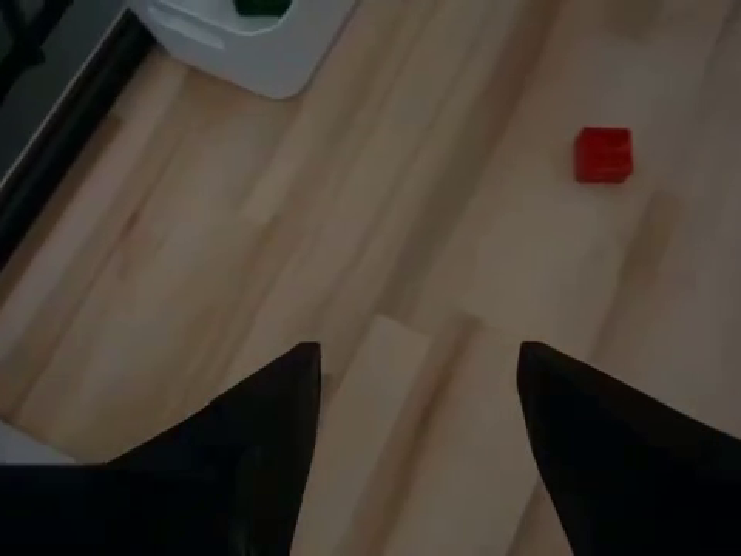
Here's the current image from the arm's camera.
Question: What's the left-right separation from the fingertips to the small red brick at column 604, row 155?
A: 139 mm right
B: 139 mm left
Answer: A

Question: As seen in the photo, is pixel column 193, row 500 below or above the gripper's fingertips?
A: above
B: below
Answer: B

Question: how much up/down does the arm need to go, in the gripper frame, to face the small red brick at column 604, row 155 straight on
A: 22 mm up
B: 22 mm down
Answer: A

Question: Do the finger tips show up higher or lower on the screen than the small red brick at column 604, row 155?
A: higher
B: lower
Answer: B

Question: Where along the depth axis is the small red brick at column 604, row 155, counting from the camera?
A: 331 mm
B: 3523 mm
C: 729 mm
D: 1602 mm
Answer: A

